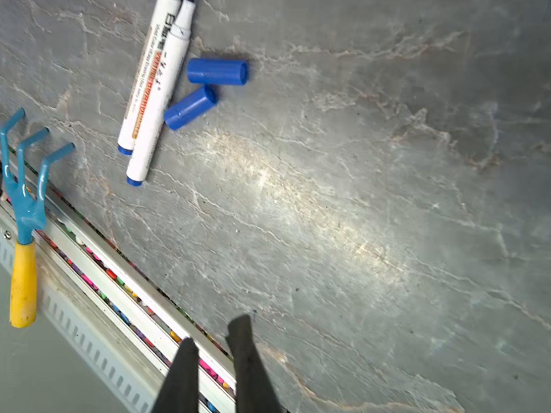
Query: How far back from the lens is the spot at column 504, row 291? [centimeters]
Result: 18.0 centimetres.
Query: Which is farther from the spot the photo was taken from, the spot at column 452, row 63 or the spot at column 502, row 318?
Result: The spot at column 502, row 318.
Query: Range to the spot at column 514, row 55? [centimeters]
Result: 14.8 centimetres.
